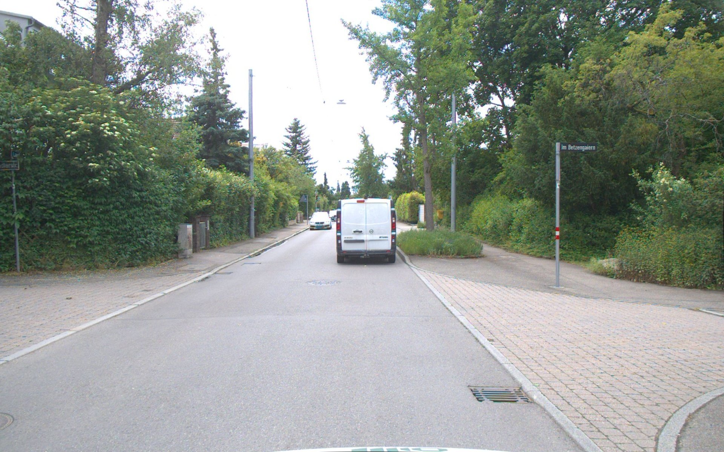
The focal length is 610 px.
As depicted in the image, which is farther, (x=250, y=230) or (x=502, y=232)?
(x=250, y=230)

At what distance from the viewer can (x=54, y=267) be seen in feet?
48.9

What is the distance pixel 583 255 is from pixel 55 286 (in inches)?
614

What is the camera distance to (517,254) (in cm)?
2135

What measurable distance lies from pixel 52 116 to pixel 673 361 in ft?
47.0

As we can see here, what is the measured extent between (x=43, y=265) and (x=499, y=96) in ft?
93.3

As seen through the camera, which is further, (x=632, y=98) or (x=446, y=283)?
(x=632, y=98)

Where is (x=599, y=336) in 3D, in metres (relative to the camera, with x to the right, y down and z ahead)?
(3.24, 1.52, 8.53)

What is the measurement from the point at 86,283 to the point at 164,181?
17.1 ft

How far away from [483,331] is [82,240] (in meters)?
11.4

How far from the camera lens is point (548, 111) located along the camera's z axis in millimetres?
21145

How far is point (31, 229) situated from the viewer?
14.3m

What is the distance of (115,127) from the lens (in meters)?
15.1

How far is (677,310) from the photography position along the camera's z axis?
38.7ft

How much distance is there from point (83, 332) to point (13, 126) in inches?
307

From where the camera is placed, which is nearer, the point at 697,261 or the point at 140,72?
the point at 697,261

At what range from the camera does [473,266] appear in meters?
17.6

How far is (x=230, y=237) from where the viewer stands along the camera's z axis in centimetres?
2989

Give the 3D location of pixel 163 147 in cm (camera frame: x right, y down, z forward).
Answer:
(-643, -225, 1915)

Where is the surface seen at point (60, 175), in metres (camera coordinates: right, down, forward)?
(-7.55, -1.10, 14.94)

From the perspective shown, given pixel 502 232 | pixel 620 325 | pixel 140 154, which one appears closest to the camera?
pixel 620 325

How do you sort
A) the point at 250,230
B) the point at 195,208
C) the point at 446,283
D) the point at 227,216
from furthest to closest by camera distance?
the point at 250,230 > the point at 227,216 > the point at 195,208 > the point at 446,283

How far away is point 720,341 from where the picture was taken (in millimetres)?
8685
